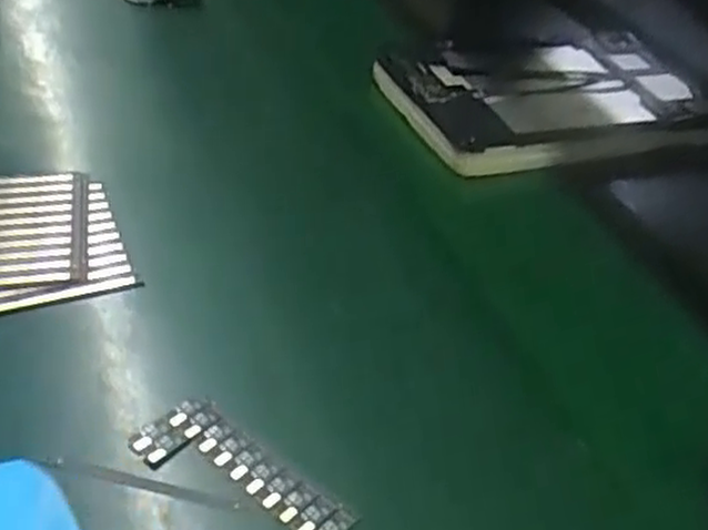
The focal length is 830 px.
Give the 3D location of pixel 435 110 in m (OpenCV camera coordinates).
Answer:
(0.060, -0.113, 0.608)

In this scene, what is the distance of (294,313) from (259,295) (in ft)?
0.176

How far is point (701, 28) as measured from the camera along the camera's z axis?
100.1cm

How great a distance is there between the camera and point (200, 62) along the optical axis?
2.654 ft

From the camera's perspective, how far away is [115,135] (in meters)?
0.909

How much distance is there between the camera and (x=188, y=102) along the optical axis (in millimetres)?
862

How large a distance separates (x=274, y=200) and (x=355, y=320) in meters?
0.208

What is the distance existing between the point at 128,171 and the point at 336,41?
297mm

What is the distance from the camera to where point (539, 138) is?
0.582 metres

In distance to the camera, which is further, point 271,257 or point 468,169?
point 271,257

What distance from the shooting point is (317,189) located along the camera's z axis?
99.3 cm

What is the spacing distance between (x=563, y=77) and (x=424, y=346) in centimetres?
52.7

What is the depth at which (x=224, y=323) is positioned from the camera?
43.41 inches

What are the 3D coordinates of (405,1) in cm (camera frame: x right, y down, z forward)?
(6.2, -31.6, 100.0)

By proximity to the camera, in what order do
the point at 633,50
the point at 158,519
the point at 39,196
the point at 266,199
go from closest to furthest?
1. the point at 158,519
2. the point at 39,196
3. the point at 633,50
4. the point at 266,199

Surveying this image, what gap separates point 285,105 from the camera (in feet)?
2.867

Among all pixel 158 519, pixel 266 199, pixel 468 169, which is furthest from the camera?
pixel 266 199

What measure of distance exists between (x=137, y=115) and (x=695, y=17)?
2.188ft

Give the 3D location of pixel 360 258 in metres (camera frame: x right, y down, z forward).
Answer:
(0.008, -0.008, 1.050)

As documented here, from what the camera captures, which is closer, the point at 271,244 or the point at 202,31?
the point at 202,31

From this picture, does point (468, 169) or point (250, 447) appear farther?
point (468, 169)

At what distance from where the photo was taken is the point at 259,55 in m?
0.807

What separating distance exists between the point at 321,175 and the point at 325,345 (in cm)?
25.0
